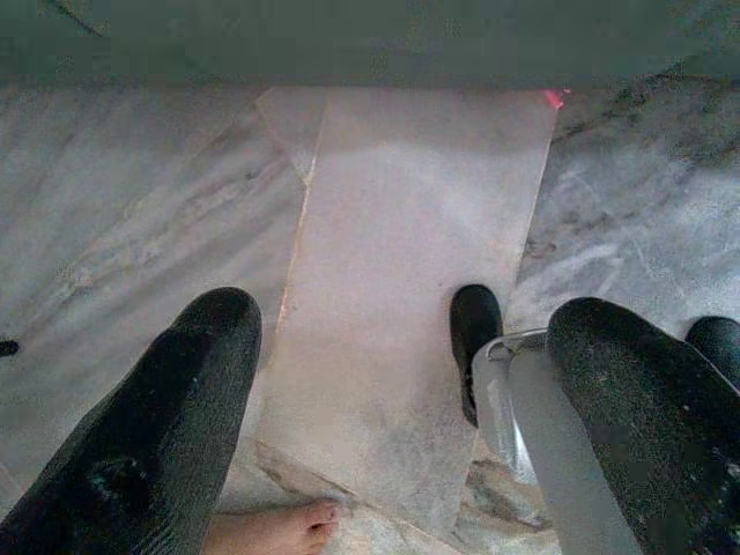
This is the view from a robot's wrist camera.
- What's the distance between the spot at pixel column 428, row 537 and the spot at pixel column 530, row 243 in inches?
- 16.9in
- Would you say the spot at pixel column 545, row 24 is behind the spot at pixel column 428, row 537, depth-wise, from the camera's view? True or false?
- false
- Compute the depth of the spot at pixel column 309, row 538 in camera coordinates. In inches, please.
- 25.4in
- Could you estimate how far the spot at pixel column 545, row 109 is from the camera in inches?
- 24.2in
